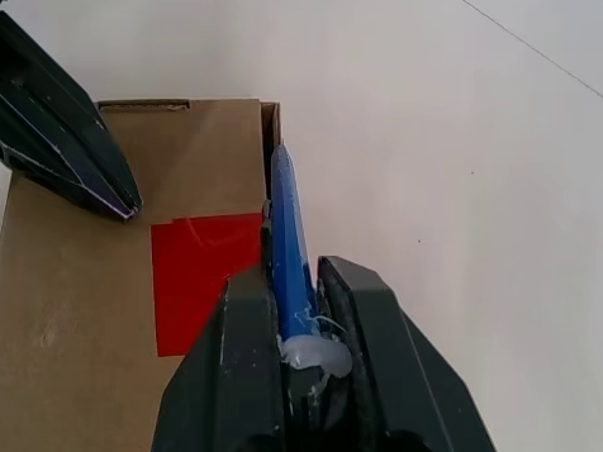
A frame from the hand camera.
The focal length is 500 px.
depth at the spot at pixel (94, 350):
140 millimetres
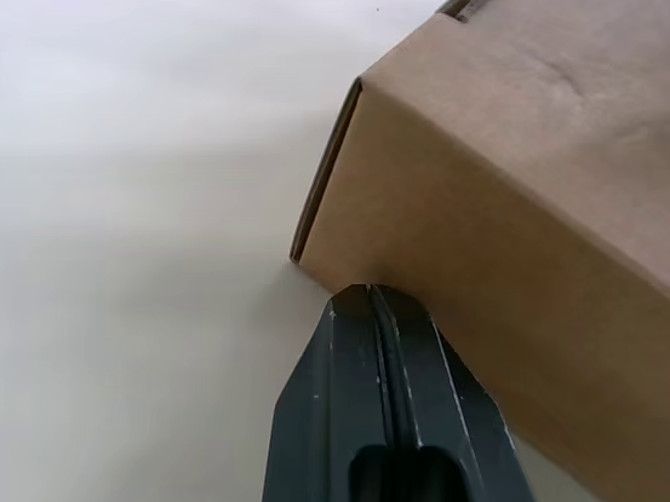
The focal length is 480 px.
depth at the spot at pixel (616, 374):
74 millimetres
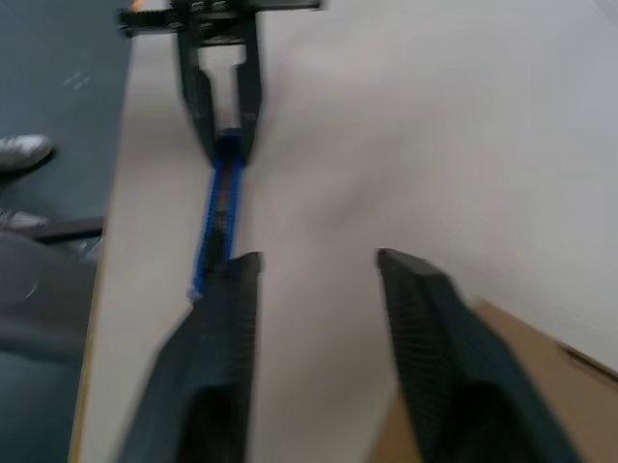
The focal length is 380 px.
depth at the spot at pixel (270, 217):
198 millimetres
